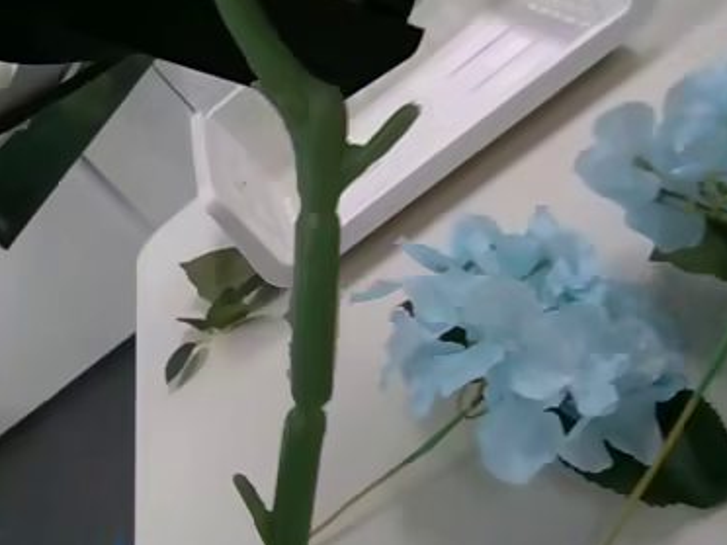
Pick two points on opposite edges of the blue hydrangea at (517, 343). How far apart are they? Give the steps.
True size ≈ 13.7 cm
Endpoints: (423, 246), (616, 446)
Apparent size = √((616 − 423)² + (446 − 246)²) = 278 px
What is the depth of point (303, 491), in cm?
11.1
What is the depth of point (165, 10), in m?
0.113
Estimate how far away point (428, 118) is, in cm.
71.2
